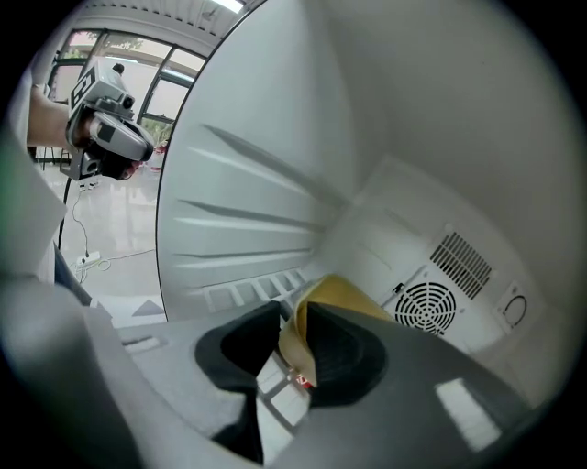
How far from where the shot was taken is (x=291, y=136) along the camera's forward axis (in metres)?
0.076

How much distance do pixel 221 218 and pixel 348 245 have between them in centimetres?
16.9

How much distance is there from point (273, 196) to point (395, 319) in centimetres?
21.3

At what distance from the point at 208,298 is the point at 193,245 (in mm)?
74

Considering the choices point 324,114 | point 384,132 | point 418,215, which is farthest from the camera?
point 418,215

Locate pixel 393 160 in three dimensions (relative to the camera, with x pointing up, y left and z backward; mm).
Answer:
(94, -131, -146)

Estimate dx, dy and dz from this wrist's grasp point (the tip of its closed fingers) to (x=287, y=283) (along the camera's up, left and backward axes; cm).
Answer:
(-1.9, 0.2, -8.1)

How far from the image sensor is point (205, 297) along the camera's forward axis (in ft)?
0.401

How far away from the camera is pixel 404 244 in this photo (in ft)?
0.482

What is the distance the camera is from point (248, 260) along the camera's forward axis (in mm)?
130

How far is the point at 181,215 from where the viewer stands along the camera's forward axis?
6.6 centimetres

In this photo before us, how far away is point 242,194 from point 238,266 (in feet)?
0.241

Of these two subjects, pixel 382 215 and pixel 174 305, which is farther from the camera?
pixel 382 215

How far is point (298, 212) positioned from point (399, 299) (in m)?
0.170

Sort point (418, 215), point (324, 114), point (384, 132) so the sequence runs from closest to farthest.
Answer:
point (324, 114) < point (384, 132) < point (418, 215)

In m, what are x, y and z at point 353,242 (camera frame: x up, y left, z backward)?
(-0.014, -0.085, -0.189)

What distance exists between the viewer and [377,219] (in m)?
0.169

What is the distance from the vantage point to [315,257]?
0.724 feet

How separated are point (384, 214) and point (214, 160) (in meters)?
0.191

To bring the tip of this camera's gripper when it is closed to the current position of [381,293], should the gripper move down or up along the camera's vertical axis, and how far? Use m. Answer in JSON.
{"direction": "down", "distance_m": 0.030}

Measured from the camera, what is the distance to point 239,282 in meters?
0.146

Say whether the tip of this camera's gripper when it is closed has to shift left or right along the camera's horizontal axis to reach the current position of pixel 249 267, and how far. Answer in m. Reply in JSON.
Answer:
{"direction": "left", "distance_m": 0.039}

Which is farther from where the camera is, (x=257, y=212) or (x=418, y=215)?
(x=418, y=215)

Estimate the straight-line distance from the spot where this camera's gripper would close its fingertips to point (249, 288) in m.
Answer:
0.063

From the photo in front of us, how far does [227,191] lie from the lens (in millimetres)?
76

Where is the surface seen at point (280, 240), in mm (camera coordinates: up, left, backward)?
(-8, 14, -143)

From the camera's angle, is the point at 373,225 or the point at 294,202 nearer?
the point at 294,202
